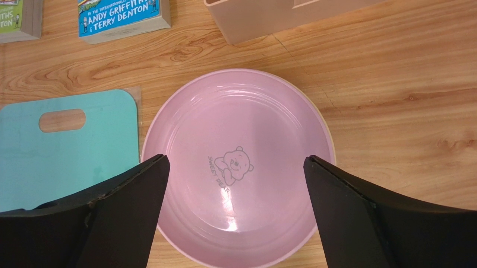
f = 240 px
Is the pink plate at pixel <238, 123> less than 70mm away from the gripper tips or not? no
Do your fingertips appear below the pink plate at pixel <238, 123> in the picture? yes
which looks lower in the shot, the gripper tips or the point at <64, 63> the gripper tips
